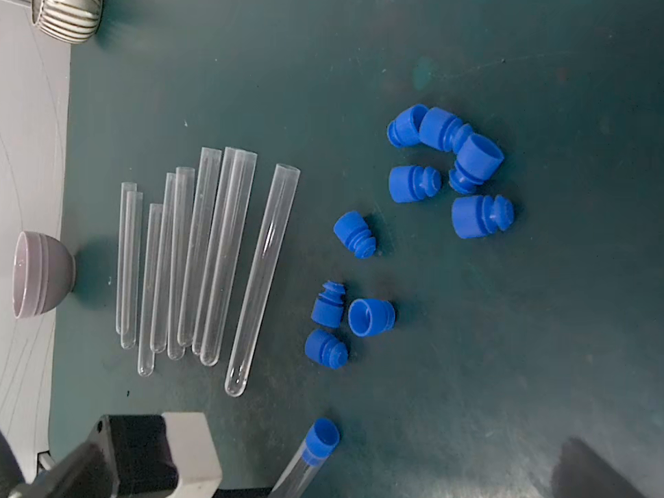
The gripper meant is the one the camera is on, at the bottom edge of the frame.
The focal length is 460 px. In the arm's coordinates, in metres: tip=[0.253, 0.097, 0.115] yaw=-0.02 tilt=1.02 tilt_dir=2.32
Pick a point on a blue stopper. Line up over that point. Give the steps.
Blue stopper: pixel (479, 213)
Spot straight below the gripper: (555, 401)
Error right in the image ≈ -0.016 m
Error up in the image ≈ 0.065 m
Image right, in the arm's axes = (cos(yaw), sin(yaw)) = (cos(-0.02), sin(-0.02)) = (1.000, -0.020)
Image up, in the arm's axes = (-sin(yaw), cos(yaw)) = (0.020, 1.000)
Move = error right × image right + error up × image up = -0.016 × (1.000, -0.020) + 0.065 × (0.020, 1.000) = (-0.015, 0.065) m
New position = tip + move = (0.253, 0.097) + (-0.015, 0.065) = (0.238, 0.162) m
Length of the move = √((-0.015)² + 0.065²) = 0.067 m
Already lined up (within 0.02 m)? 0.067 ≥ 0.02, so no
